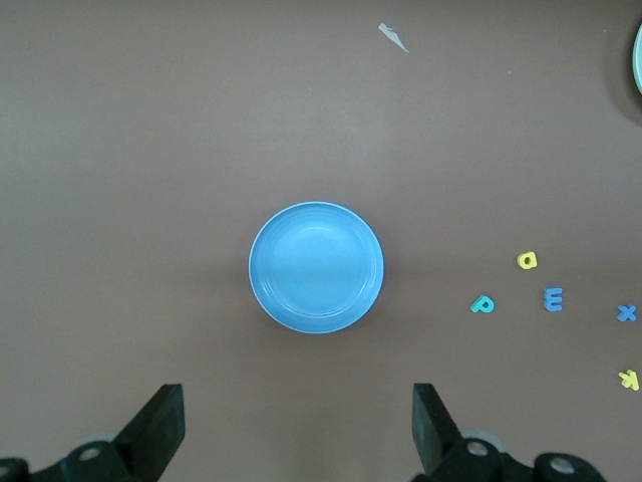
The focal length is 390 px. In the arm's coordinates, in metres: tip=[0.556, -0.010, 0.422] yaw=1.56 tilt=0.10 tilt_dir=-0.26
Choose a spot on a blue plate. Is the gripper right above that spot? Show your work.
Blue plate: at (315, 255)
Spot straight below the gripper: (324, 235)
Gap right in the image ≈ -0.014 m
Gap up in the image ≈ -0.030 m
Image right, in the arm's axes = (cos(yaw), sin(yaw)) = (cos(1.56), sin(1.56)) = (0.011, 1.000)
Image up, in the arm's axes = (-sin(yaw), cos(yaw)) = (-1.000, 0.011)
Move = gap right × image right + gap up × image up = -0.014 × (0.011, 1.000) + (-0.030) × (-1.000, 0.011) = (0.030, -0.014) m
New position = tip + move = (0.556, -0.010) + (0.030, -0.014) = (0.586, -0.024) m
Distance to move = √(0.030² + (-0.014)²) = 0.033 m
Lined up (within 0.02 m)? 0.033 ≥ 0.02, so no
